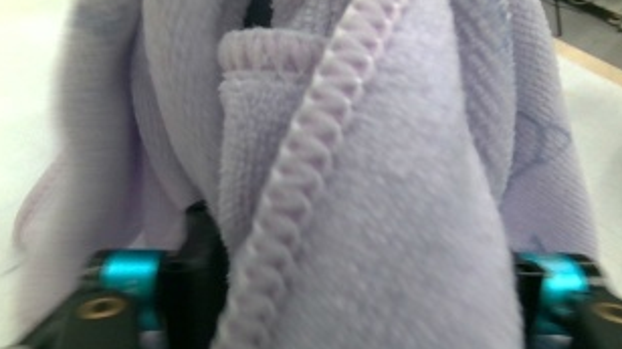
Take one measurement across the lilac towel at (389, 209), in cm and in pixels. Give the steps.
Real size: about 17.5 cm
Edges: (23, 209), (588, 209)
Size in the image = 588 - 23 = 565 px
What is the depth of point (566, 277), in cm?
7.7
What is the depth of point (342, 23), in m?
0.062
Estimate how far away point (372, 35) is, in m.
0.062
